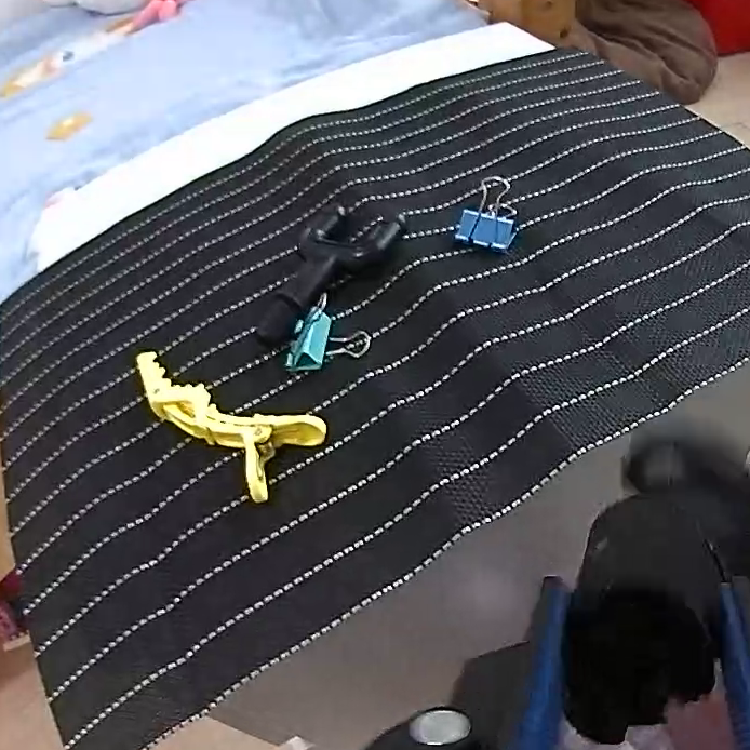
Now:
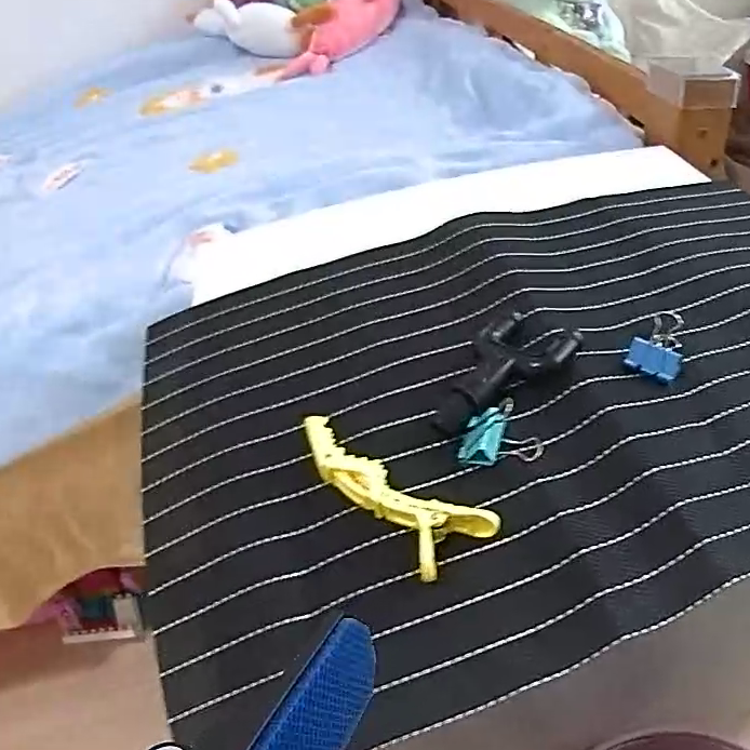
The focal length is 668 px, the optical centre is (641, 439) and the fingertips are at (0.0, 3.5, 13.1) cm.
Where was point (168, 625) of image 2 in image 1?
[35, 601]
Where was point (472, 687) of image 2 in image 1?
[313, 610]
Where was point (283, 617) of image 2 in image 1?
[132, 568]
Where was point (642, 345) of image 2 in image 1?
[472, 217]
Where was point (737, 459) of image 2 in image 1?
[580, 322]
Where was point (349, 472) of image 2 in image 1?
[177, 403]
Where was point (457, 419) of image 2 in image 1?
[283, 327]
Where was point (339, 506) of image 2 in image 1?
[175, 441]
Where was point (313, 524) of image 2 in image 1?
[152, 465]
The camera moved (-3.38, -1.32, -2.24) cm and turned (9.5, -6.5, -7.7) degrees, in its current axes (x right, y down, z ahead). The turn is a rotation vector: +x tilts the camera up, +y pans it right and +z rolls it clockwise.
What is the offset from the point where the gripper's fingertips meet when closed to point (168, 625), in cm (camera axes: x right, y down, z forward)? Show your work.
Match in image 1: (35, 601)
Lens distortion: too large to triangulate
Depth by eye: about 21.2 cm
Right of the camera: about -19.1 cm
Down from the camera: about 7.5 cm
Offset = (right, down, depth) - fingertips = (-19.1, 7.5, 21.2) - (0.0, 3.5, 13.1) = (-19.1, 4.0, 8.1) cm
Between the fingers? no
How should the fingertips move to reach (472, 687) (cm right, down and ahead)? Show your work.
Match in image 1: (313, 610)
Lens distortion: too large to triangulate
Depth by eye: about 21.6 cm
Right of the camera: about -5.9 cm
Down from the camera: about 8.6 cm
Offset = (right, down, depth) - fingertips = (-5.9, 8.6, 21.6) - (0.0, 3.5, 13.1) = (-5.9, 5.1, 8.5) cm
Between the fingers? no
